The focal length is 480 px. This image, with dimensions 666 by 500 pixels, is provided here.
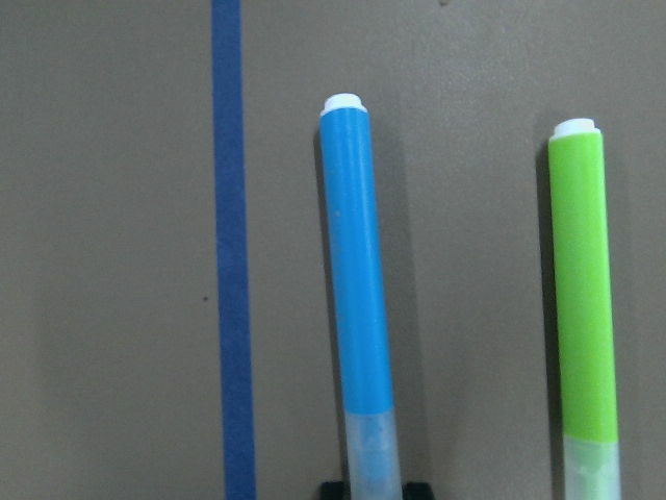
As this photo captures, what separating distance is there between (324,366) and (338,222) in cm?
4.7

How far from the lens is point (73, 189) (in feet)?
0.52

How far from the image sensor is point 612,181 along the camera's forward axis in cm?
15.9

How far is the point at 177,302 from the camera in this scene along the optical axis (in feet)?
0.51

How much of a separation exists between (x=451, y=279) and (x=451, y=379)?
0.03 m

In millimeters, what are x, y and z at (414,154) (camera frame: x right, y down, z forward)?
(27, -31, 160)

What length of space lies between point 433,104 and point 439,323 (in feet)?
0.24

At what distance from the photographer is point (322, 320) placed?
0.16m

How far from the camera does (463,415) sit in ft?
0.51

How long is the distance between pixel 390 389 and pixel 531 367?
0.156 ft

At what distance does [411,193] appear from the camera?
15.9 cm

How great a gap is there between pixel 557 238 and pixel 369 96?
0.250 feet

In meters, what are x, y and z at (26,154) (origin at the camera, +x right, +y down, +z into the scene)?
(-0.103, -0.031, 0.160)

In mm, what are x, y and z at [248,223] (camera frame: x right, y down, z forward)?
(-28, -8, 159)

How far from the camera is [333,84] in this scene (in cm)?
16.2

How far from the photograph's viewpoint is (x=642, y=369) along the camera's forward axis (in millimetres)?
155

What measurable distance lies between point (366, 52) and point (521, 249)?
0.275 feet

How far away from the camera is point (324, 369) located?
6.10 inches
